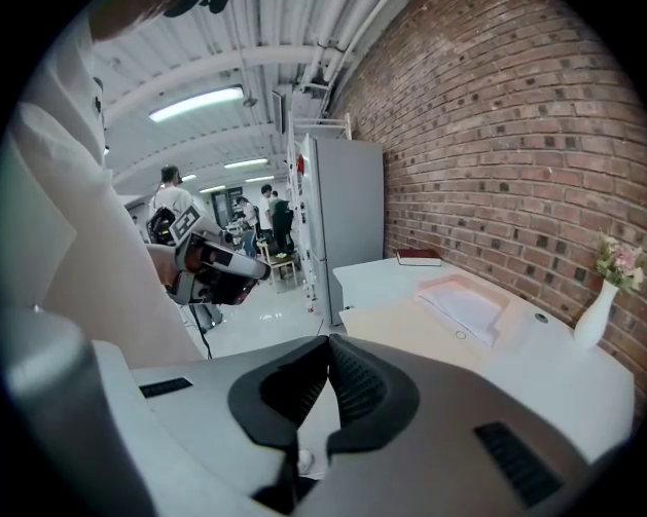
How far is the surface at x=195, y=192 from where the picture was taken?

381.0 cm

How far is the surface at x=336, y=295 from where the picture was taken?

132.4 cm

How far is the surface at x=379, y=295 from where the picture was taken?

57.5 cm

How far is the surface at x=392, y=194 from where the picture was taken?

117.4 cm

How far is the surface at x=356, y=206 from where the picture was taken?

115.9 cm

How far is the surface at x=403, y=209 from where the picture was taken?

108.1 cm

